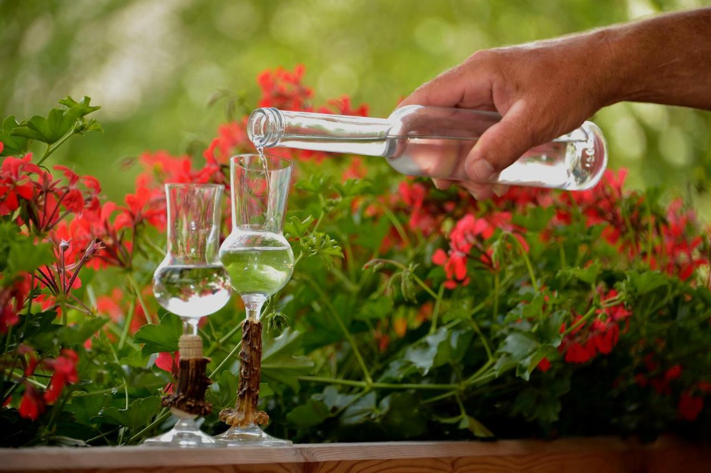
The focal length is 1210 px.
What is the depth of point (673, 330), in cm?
104.8
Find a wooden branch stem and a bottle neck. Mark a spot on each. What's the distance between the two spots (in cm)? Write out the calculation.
Wooden branch stem: pixel (248, 379), depth ≈ 77.0 cm
Bottle neck: pixel (318, 132), depth ≈ 85.5 cm
Difference in the image plane ≈ 17.0 cm
Depth difference = 85.5 - 77.0 = 8.5 cm
Distance = √(difference in the image plane² + depth difference²) = √(17.0² + 8.5²) = 19.0 cm
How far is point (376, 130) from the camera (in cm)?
91.3
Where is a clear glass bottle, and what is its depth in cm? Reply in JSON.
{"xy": [434, 145], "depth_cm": 96.6}
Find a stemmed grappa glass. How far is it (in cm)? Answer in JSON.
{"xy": [256, 277], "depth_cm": 75.2}
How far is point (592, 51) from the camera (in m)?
0.970
